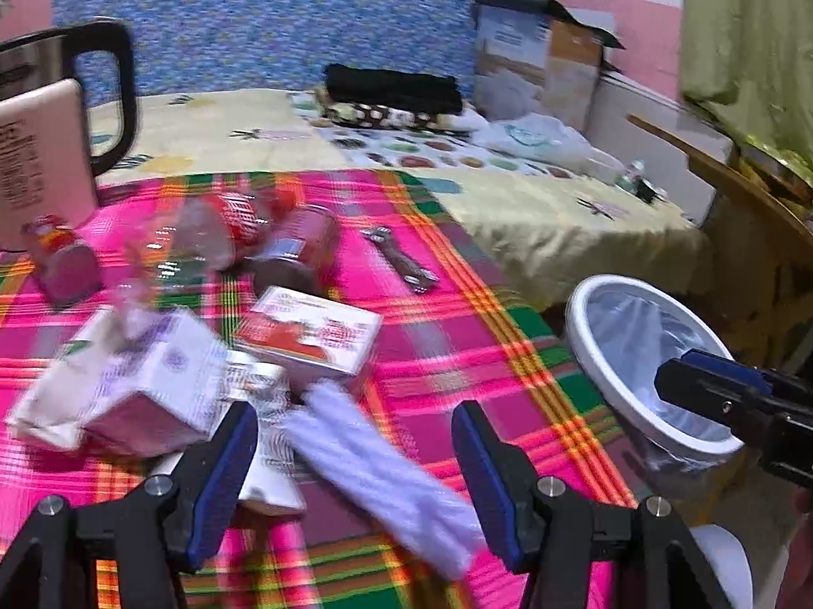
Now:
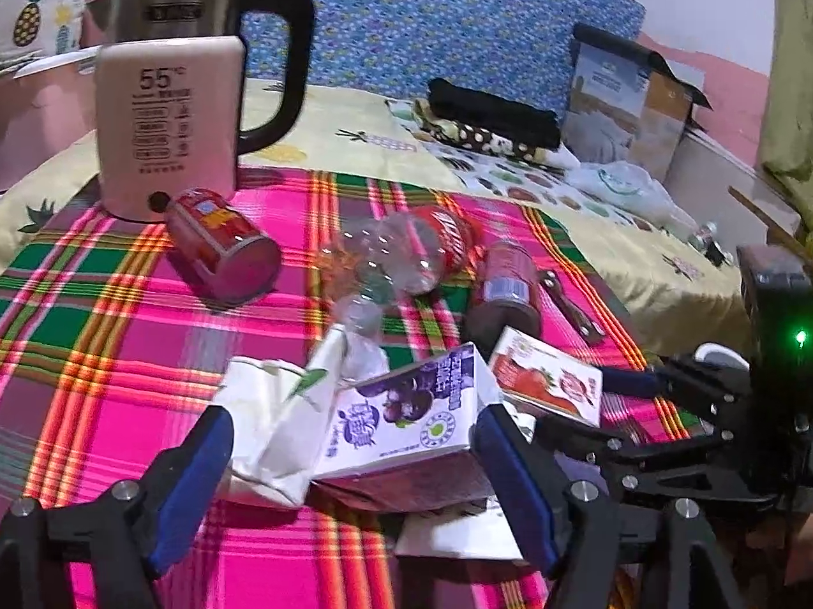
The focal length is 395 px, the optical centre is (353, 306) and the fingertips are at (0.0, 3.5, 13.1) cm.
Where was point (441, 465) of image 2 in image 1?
[137, 407]
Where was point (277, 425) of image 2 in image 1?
[44, 385]
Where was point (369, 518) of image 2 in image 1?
[135, 463]
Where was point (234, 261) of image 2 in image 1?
[58, 270]
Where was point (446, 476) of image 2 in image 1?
[150, 418]
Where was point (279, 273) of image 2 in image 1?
[103, 273]
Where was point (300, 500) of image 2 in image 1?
[74, 444]
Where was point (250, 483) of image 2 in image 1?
[31, 429]
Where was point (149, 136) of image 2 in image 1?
[11, 179]
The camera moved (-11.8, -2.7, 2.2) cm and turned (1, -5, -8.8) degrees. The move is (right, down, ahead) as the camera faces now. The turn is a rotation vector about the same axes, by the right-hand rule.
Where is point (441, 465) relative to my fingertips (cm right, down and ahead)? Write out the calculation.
Same point in image 1: (137, 407)
Lens distortion: too large to triangulate
Depth by eye: about 12.7 cm
Right of the camera: about 3.1 cm
Down from the camera: about 5.5 cm
Offset = (right, down, depth) - fingertips = (3.1, 5.5, 12.7) - (0.0, 3.5, 13.1) = (3.1, 2.0, -0.4) cm
Between the fingers? no
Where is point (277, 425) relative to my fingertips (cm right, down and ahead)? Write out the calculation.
Same point in image 1: (44, 385)
Lens distortion: too large to triangulate
Depth by eye: about 13.9 cm
Right of the camera: about -2.8 cm
Down from the camera: about 4.4 cm
Offset = (right, down, depth) - fingertips = (-2.8, 4.4, 13.9) - (0.0, 3.5, 13.1) = (-2.8, 0.9, 0.8) cm
Between the fingers? maybe
